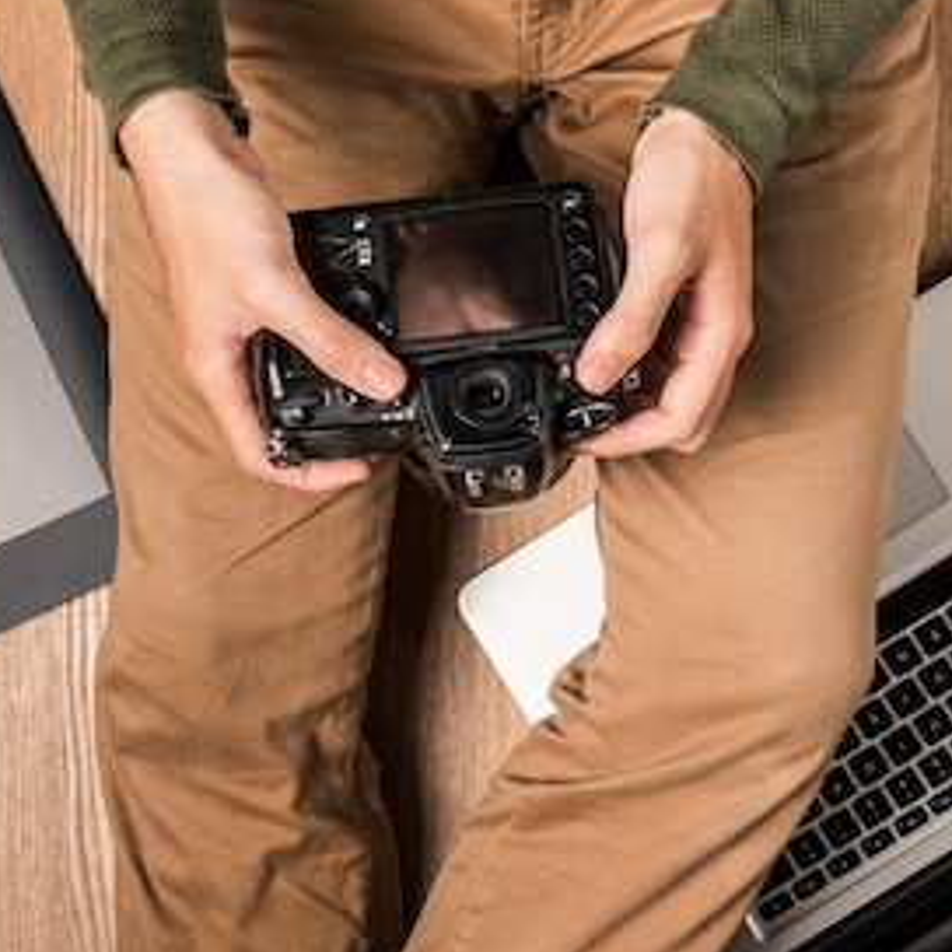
[request] Pick the farther one: the dslr camera near (453, 337) or the spot at pixel (554, 537).
[reply] the spot at pixel (554, 537)
[request] For the log: distance between the spot at pixel (554, 537) and the dslr camera near (453, 337) in mm? A rough figure will do. Don't use digits.
[reply] two hundred ninety millimetres
[request] What's the range from the camera to the spot at pixel (698, 834) in mm? A rough figure will do. Don't use digits.
[reply] one thousand one hundred ninety-three millimetres
[request] Camera-to-spot at pixel (365, 281) range in mm? A rough figure will do. Don't use digits.
[reply] one thousand sixty-two millimetres
[request] Tell me the distance from the viewpoint to the spot at pixel (922, 841). I need it in mm. A rough figure will do. Don't use digits.
[reply] one thousand two hundred sixty-eight millimetres
